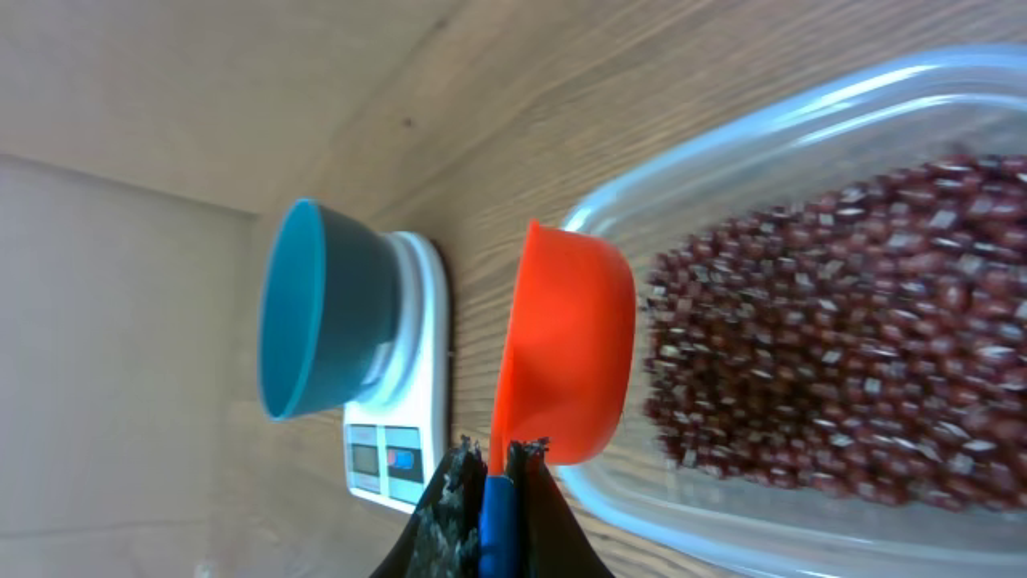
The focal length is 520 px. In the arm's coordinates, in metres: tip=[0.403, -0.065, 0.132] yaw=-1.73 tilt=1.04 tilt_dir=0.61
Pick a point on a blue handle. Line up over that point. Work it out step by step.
Blue handle: pixel (498, 524)
Where the gripper would land: (785, 453)
Error right in the picture ~ 0.021 m (measured parallel to the ground, though from here the point appears left of the landing spot)
Error up in the picture ~ -0.003 m
Picture right, in the arm's axes = (cos(yaw), sin(yaw)) = (cos(-1.73), sin(-1.73)) = (-0.159, -0.987)
Picture up, in the arm's axes = (-sin(yaw), cos(yaw)) = (0.987, -0.159)
Move = error right * picture right + error up * picture up = 0.021 * (-0.159, -0.987) + (-0.003) * (0.987, -0.159) = (-0.006, -0.020) m
Goal = tip + move = (0.403, -0.065) + (-0.006, -0.020) = (0.397, -0.085) m
Distance to move = sqrt((-0.006)**2 + (-0.020)**2) = 0.021 m
Already lined up (within 0.02 m)? 0.021 >= 0.02, so no
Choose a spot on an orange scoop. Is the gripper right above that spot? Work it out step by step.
Orange scoop: pixel (565, 368)
Where the gripper would land: (785, 453)
Error right in the picture ~ -0.002 m
Error up in the picture ~ 0.021 m
Picture right, in the arm's axes = (cos(yaw), sin(yaw)) = (cos(-1.73), sin(-1.73)) = (-0.159, -0.987)
Picture up, in the arm's axes = (-sin(yaw), cos(yaw)) = (0.987, -0.159)
Move = error right * picture right + error up * picture up = -0.002 * (-0.159, -0.987) + 0.021 * (0.987, -0.159) = (0.021, -0.001) m
Goal = tip + move = (0.403, -0.065) + (0.021, -0.001) = (0.424, -0.066) m
Distance to move = sqrt(0.021**2 + (-0.001)**2) = 0.021 m
Lined up (within 0.02 m)? 0.021 >= 0.02, so no
